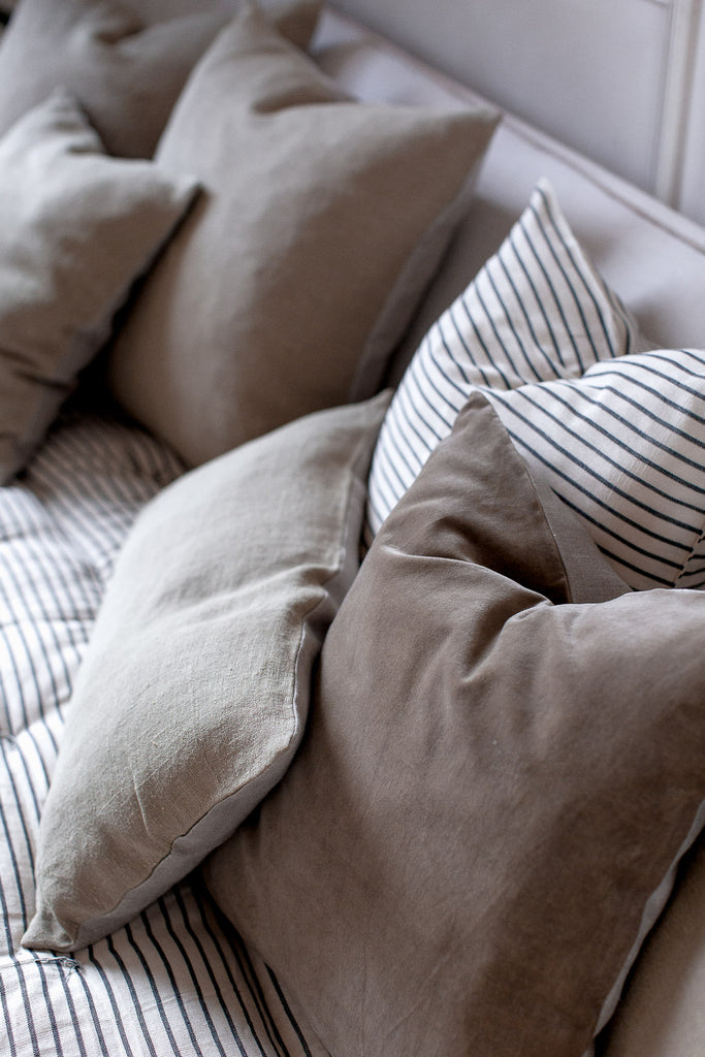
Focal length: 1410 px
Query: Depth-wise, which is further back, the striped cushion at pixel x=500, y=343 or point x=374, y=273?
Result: point x=374, y=273
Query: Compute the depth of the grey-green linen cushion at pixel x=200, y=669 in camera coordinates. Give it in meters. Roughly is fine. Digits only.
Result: 1.10
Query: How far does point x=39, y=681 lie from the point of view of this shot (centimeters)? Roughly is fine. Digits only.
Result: 132
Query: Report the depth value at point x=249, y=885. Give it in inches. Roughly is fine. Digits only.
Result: 42
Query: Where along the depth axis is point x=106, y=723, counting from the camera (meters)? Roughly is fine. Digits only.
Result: 1.11
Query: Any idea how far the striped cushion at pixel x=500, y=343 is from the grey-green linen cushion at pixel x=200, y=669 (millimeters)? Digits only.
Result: 404
